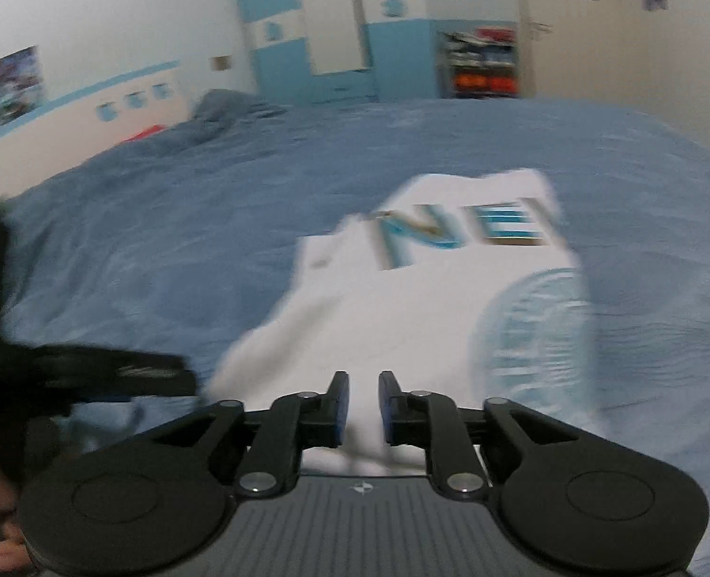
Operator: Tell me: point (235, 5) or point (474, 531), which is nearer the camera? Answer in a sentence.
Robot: From the camera's viewpoint, the closer of point (235, 5) and point (474, 531) is point (474, 531).
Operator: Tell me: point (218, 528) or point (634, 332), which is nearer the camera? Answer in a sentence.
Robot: From the camera's viewpoint, the closer of point (218, 528) and point (634, 332) is point (218, 528).
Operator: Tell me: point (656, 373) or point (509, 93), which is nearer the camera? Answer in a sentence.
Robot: From the camera's viewpoint, the closer of point (656, 373) and point (509, 93) is point (656, 373).
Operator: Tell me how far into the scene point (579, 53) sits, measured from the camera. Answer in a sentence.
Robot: Point (579, 53) lies at roughly 61.2 inches from the camera.
